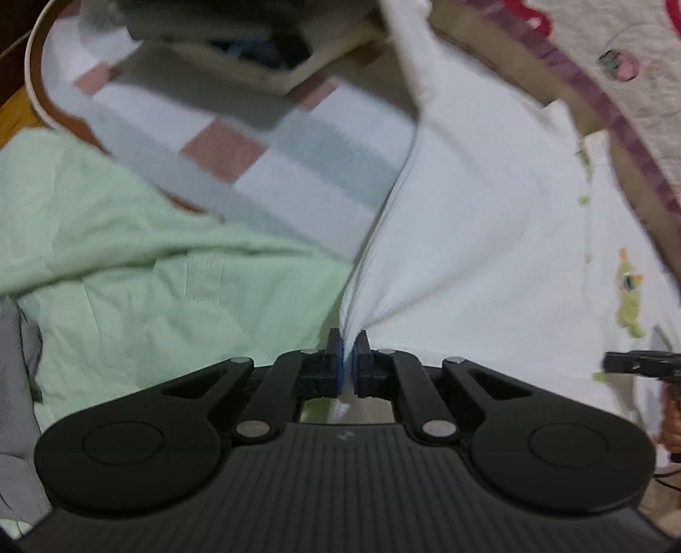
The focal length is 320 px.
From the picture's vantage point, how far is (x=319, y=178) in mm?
286

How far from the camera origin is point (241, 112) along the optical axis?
0.946 ft

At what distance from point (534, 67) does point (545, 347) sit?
47.7 centimetres

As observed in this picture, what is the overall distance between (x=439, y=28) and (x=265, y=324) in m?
0.576

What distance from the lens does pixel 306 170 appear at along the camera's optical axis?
28.6 cm

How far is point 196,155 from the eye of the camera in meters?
0.264

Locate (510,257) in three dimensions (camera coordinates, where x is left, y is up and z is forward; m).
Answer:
(-0.178, 0.028, 0.305)

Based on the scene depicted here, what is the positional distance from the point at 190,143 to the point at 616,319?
58.0cm

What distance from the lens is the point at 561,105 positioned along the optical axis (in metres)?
0.417

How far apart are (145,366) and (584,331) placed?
1.463ft

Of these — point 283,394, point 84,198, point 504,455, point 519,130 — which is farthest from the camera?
point 519,130

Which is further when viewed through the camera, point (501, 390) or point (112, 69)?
point (112, 69)

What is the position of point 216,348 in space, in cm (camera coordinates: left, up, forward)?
(7.9, -4.0, 18.9)

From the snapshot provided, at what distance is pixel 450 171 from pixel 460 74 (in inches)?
9.78

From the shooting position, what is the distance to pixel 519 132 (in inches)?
15.51

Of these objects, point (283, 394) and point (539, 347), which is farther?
point (539, 347)

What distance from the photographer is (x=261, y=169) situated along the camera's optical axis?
27.5 cm

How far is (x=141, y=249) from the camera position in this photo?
0.645 ft

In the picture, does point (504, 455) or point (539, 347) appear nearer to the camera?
point (504, 455)

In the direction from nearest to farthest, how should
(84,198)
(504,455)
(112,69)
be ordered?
1. (504,455)
2. (84,198)
3. (112,69)

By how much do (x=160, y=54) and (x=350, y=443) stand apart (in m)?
0.477

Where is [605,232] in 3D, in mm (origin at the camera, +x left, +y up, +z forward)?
(-435, 86, 391)

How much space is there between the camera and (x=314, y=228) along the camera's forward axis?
0.271 metres
